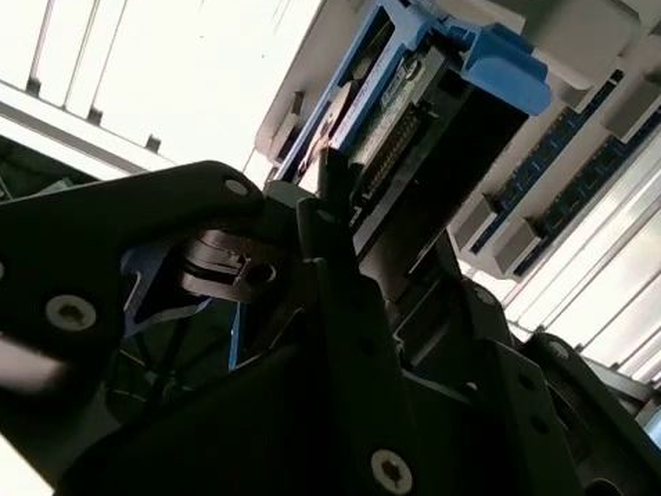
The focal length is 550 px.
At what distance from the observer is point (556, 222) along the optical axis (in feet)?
1.16

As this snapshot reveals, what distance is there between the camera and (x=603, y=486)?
9.8 centimetres

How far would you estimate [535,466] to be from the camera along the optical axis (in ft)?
0.26

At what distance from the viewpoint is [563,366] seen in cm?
11.8

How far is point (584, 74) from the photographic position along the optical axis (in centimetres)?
18.8

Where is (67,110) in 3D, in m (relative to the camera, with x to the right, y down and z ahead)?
(-0.169, -0.089, 0.348)

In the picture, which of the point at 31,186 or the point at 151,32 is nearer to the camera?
the point at 151,32

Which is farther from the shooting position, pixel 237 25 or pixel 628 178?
pixel 628 178

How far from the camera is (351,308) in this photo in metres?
0.09

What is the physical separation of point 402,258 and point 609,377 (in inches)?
15.75

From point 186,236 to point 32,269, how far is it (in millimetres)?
31

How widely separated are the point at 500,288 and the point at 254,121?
8.60 inches

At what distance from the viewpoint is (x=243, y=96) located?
1.121ft

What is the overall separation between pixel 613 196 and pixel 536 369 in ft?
1.04

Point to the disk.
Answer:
(439, 93)

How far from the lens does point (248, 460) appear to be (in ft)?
0.22

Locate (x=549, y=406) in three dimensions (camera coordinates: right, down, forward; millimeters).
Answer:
(37, 27, 94)
